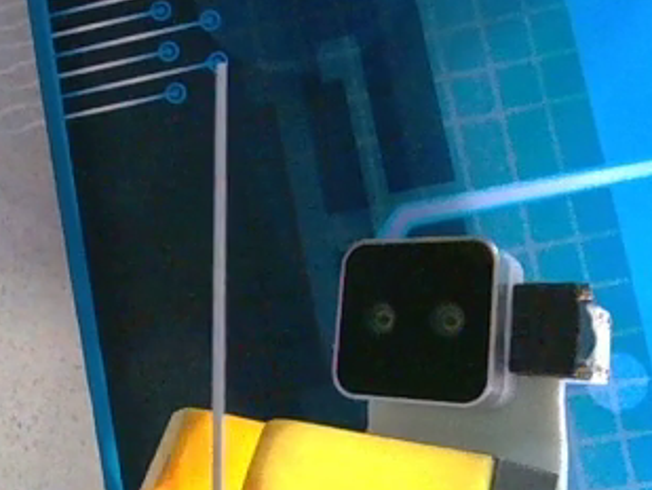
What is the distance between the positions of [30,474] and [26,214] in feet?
0.551

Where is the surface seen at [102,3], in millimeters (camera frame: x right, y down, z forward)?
(-191, -206, 687)

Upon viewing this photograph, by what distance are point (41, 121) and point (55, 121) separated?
2.67 inches

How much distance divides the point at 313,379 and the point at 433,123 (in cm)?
22.1

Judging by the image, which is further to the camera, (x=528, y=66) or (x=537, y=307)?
(x=528, y=66)

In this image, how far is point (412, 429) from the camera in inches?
8.02

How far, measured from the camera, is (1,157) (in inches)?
19.07

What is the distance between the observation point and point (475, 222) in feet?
2.152

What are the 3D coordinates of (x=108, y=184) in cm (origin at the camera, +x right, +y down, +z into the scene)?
(-18.0, -5.0, 66.4)

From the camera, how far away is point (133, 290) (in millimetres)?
651

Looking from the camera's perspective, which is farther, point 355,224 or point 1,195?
point 355,224

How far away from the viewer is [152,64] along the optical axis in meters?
0.679

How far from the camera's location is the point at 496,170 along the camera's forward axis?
661 mm

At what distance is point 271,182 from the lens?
66.3 cm

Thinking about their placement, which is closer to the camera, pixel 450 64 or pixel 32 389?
pixel 32 389

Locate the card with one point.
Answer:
(220, 319)

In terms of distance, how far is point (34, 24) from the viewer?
640 mm

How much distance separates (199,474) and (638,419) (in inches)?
22.46

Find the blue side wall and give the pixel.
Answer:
(60, 174)
